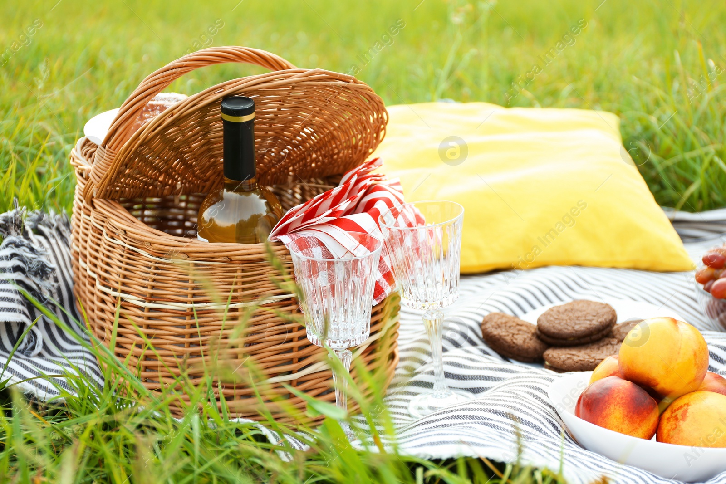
**Question:** Is the wicker picnic basket's width under 500 millimeters?
**Answer:** Yes.

**Question:** How long is the basket lid please (millimetres)?
**Answer:** 314 millimeters.

**Question:** What is the longest dimension of the yellow cushion (millimetres)?
**Answer:** 476 millimeters.

**Question:** Does the red and white checkered napkin at (346,219) or the yellow cushion sit farther from the camera?
**Answer:** The yellow cushion.

